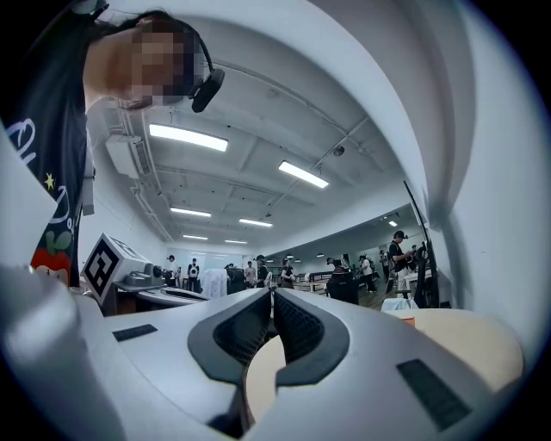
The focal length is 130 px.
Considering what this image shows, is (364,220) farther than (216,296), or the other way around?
(364,220)

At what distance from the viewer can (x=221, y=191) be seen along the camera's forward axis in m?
3.894

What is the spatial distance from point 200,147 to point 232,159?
29.77 inches

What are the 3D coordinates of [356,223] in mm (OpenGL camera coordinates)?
(2300, -23, -3224)

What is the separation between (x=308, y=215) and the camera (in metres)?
4.854

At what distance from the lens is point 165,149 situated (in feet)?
6.994

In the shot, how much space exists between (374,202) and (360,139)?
1.699 m

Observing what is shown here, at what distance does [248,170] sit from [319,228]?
298.2 centimetres

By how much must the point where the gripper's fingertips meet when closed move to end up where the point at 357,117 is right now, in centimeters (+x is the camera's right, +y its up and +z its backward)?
(136.6, 174.9, -142.8)

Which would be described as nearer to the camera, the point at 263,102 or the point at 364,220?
the point at 263,102

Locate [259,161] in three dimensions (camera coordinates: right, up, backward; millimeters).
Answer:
(-317, 1407, -2814)

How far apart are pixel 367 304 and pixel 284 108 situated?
486.9 cm

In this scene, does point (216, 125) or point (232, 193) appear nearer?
point (216, 125)

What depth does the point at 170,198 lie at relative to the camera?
3.940 metres

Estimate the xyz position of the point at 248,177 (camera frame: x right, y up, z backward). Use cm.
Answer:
(-66.3, 119.0, -331.1)

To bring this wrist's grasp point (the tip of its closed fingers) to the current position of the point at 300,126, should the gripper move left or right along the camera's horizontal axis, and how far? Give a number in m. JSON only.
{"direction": "right", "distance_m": 0.474}

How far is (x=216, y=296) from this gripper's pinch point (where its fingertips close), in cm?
176.3

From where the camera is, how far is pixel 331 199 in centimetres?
403.5

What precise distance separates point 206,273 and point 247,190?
289.9 cm

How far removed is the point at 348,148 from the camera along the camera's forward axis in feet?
7.464

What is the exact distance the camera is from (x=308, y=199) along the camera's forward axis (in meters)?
4.327

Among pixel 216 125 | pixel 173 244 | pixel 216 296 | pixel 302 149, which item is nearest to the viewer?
pixel 216 296

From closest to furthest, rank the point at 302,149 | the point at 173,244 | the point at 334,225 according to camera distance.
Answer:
the point at 302,149, the point at 334,225, the point at 173,244

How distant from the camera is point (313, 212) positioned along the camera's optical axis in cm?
465.2

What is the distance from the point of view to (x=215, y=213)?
521.6 centimetres

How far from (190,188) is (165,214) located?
245.2 centimetres

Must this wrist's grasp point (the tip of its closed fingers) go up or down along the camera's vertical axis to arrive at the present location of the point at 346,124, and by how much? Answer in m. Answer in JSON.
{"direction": "up", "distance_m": 1.685}
